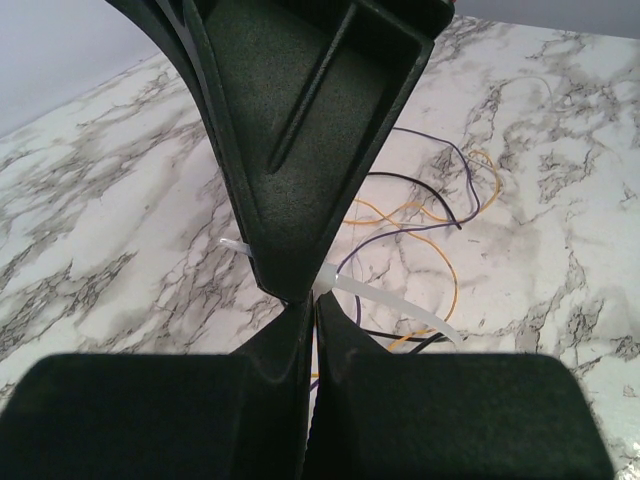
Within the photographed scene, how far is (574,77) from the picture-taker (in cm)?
43.7

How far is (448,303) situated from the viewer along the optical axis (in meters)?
0.270

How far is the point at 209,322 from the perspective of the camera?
0.280m

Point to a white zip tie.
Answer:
[390, 305]

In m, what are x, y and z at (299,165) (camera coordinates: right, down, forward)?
(-0.006, -0.021, 0.107)

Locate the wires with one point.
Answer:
(440,200)

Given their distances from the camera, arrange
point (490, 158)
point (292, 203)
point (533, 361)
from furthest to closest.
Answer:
point (490, 158)
point (292, 203)
point (533, 361)

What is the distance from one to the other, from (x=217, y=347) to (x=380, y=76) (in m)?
0.214

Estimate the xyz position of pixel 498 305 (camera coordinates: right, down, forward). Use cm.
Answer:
(12.1, 4.3, 26.4)

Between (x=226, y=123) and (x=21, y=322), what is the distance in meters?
0.300

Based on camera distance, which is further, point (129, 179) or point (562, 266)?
point (129, 179)

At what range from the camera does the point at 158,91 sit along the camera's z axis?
524mm

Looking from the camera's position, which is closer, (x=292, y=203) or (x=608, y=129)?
(x=292, y=203)

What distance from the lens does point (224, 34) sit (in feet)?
0.338

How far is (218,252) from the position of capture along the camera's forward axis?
0.323 meters

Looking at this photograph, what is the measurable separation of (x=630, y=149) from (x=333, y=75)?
14.54 inches

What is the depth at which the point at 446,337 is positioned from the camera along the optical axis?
0.254 metres

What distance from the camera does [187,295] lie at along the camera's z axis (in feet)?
0.977

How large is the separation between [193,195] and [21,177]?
21.5cm
